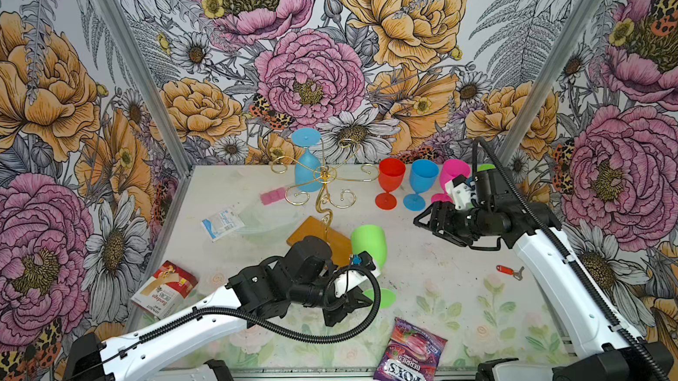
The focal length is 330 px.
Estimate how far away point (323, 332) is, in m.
0.856
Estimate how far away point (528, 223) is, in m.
0.520
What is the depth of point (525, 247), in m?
0.515
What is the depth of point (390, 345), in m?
0.819
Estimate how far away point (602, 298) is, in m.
0.439
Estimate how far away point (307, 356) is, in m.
0.822
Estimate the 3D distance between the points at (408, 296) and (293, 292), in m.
0.475
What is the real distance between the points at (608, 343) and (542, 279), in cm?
11.0
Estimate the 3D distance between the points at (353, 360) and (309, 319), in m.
0.149
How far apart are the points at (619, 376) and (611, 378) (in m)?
0.010
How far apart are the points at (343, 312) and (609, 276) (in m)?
0.689
